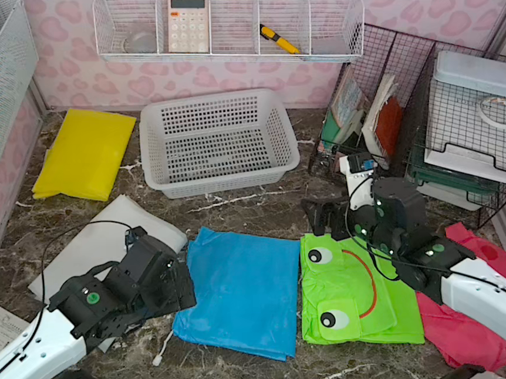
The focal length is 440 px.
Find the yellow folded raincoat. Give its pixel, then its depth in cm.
(85, 159), 111.8 cm
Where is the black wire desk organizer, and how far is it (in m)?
(457, 131), 0.898 m
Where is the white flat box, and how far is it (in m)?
(475, 136), 0.890 m
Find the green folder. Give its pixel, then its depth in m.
(331, 130), 1.120 m
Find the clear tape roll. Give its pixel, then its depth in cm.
(138, 41), 94.0 cm
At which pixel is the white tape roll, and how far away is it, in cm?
(488, 100), 94.9 cm
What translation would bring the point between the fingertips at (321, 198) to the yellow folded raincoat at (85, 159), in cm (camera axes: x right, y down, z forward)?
-54.3, -6.3, 28.2
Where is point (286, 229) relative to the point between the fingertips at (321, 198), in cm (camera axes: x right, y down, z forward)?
-4.8, 8.9, 15.8
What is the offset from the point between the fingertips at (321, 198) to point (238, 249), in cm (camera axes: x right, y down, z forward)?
-15.8, 11.7, 8.9
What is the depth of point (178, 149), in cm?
113.9
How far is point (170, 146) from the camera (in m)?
1.146
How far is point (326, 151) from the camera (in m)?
1.097
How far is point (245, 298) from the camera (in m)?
0.865
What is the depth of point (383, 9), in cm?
105.3
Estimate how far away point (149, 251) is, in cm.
59.5
